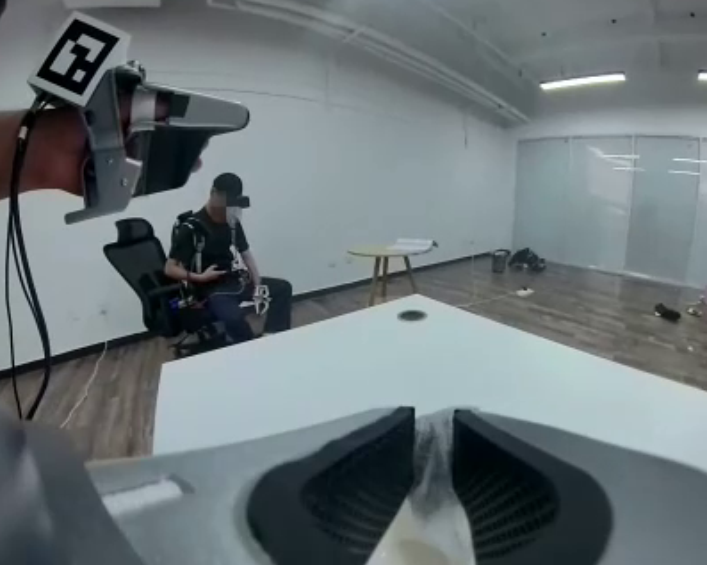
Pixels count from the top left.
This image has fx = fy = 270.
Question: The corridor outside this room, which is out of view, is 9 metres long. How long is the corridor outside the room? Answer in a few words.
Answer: 9 metres long

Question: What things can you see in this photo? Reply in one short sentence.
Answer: A man in an office chair, a white table, a small round wooden table, glass panels, ceiling lights, cables and gripper parts are in view.

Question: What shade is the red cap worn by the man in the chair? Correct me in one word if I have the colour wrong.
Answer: Black

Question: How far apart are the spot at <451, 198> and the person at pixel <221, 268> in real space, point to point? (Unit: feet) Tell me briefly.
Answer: Around 10.2 feet, point to point.

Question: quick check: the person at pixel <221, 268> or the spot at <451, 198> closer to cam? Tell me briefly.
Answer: Closer: the person at pixel <221, 268>

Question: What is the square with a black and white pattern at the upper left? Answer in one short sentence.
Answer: It is a printed fiducial marker attached to a hand-held device.

